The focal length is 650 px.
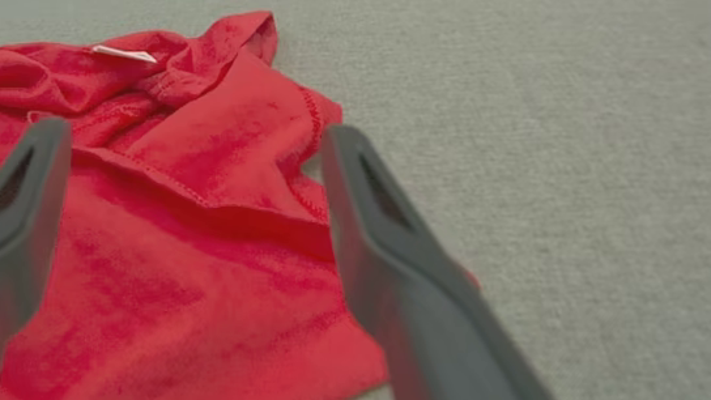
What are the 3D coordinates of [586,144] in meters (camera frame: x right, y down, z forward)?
(0.085, -0.022, 0.265)

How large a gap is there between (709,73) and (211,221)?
226 millimetres

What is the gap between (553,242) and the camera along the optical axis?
22.8cm

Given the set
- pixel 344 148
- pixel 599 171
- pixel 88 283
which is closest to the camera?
pixel 344 148

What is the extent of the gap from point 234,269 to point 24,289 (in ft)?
0.39

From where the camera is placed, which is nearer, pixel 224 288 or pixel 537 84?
pixel 224 288

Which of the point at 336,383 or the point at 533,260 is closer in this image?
the point at 336,383

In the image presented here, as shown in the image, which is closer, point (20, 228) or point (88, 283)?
point (20, 228)

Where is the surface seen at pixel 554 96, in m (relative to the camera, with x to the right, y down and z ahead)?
(0.081, -0.045, 0.288)

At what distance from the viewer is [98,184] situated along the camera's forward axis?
20.9cm

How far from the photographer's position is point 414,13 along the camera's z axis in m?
0.35

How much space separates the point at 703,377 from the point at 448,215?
0.08 meters

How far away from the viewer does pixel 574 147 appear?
26.4 centimetres

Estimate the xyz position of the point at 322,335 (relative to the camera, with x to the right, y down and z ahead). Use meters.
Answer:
(-0.010, 0.038, 0.189)

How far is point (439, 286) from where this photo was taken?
0.08 meters

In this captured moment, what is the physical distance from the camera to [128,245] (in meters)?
0.19

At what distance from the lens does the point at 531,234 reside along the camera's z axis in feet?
0.76

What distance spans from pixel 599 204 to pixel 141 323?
15.8 cm

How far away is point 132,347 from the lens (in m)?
0.17

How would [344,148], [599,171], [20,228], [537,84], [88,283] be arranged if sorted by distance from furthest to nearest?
[537,84] > [599,171] > [88,283] > [344,148] > [20,228]

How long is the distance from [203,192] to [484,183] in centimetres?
10.1

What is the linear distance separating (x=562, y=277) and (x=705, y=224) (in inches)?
2.17

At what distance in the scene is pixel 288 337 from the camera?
18.6cm
